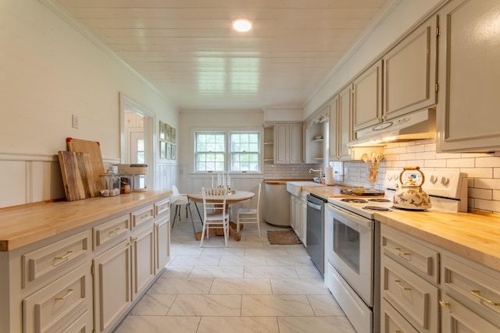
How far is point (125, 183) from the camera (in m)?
2.410
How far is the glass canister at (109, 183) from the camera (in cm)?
215.0
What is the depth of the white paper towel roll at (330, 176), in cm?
346.9
